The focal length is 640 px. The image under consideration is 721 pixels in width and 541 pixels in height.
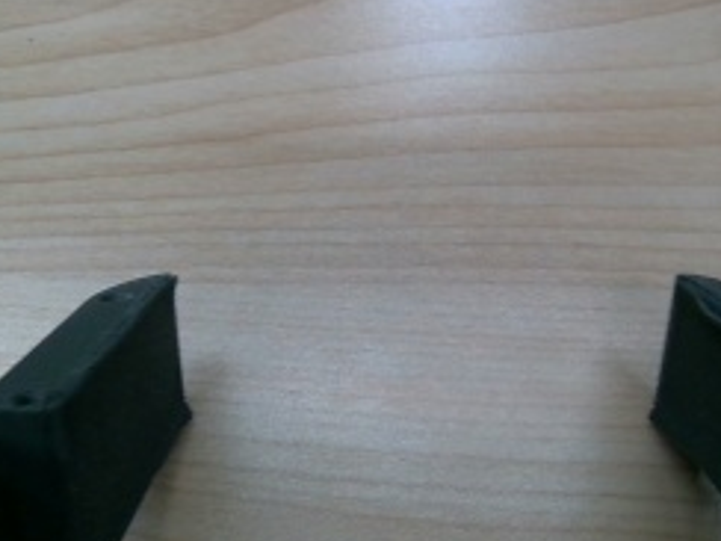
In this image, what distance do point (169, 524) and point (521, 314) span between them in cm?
6.6

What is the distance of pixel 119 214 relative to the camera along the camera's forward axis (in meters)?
0.12

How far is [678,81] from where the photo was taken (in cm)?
13.8

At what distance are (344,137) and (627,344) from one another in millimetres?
67

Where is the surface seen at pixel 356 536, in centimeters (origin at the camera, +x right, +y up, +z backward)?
(-0.1, -4.0, -9.5)

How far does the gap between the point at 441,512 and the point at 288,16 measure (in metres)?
0.11

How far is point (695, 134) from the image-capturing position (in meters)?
0.13

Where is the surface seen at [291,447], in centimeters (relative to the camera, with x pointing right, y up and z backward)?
(-1.1, -2.8, -10.1)

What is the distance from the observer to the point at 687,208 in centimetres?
12.2

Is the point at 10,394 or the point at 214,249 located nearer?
the point at 10,394

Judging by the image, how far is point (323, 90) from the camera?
0.14m

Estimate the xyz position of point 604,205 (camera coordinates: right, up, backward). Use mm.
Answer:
(47, 12, -123)

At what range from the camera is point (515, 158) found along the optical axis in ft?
0.42

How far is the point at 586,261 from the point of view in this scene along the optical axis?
117mm

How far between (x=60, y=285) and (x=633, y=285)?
0.10m

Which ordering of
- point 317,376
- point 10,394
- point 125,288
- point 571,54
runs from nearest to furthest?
point 10,394
point 125,288
point 317,376
point 571,54

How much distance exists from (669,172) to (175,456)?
106 millimetres

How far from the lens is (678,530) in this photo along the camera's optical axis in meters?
0.10

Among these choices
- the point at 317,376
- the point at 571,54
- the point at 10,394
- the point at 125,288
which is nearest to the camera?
the point at 10,394

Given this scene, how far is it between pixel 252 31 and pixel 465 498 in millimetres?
110

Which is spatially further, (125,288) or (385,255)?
(385,255)

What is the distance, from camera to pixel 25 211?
0.12 meters

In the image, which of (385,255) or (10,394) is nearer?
(10,394)
